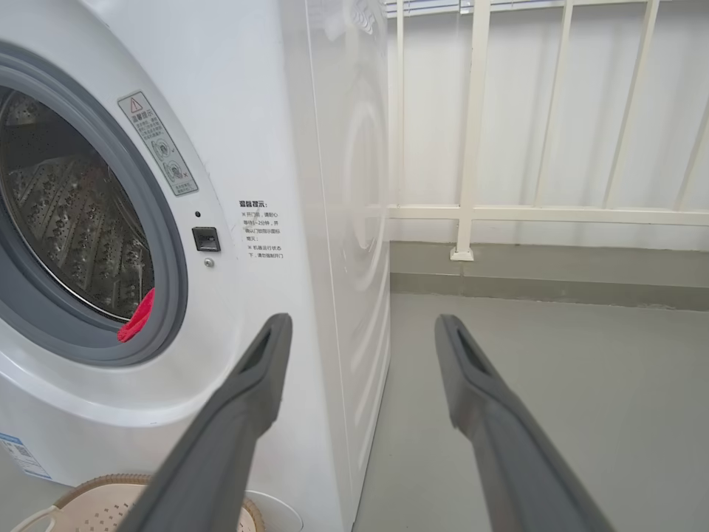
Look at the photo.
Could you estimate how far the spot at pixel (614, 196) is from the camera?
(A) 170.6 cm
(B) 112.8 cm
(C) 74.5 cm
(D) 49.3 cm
B
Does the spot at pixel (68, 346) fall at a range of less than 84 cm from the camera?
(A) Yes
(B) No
A
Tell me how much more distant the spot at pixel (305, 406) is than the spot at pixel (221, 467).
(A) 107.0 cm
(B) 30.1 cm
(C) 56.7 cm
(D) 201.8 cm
B
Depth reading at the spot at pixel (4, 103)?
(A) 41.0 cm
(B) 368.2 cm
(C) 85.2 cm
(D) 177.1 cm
A
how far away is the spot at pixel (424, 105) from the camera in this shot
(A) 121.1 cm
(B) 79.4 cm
A
